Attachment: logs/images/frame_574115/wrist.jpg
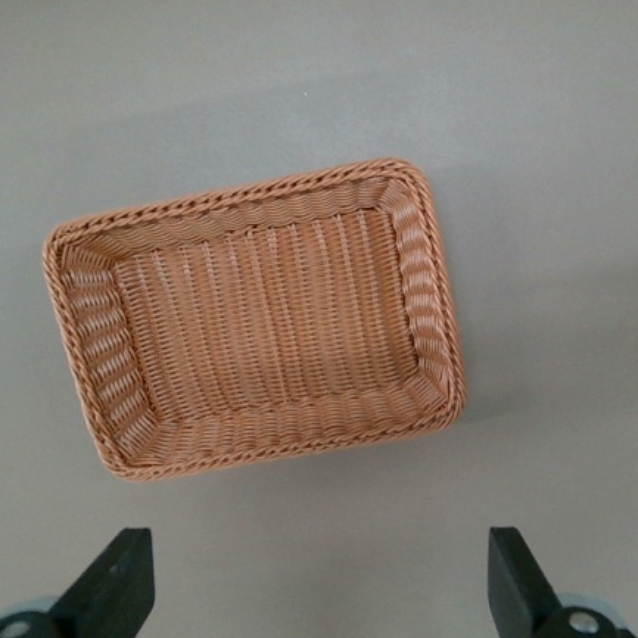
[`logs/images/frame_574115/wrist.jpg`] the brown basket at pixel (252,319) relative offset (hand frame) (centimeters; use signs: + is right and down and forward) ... (-9.4, -3.3, +40.3)
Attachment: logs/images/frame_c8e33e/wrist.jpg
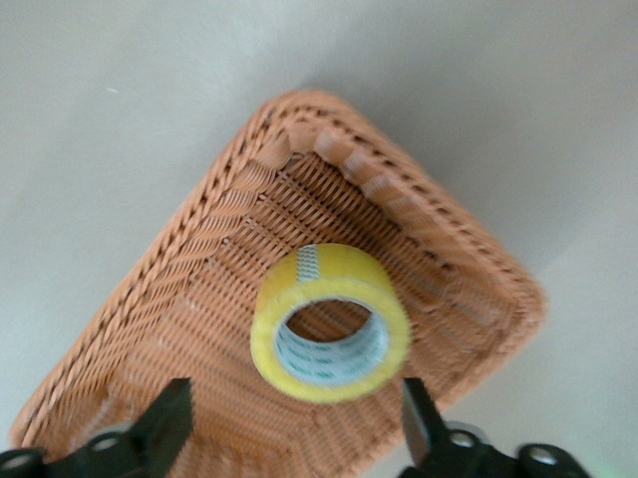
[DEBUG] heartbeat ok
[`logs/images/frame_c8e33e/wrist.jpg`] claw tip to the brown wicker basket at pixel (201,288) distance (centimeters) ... 16.1
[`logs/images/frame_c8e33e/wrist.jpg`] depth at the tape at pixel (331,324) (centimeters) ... 32.8
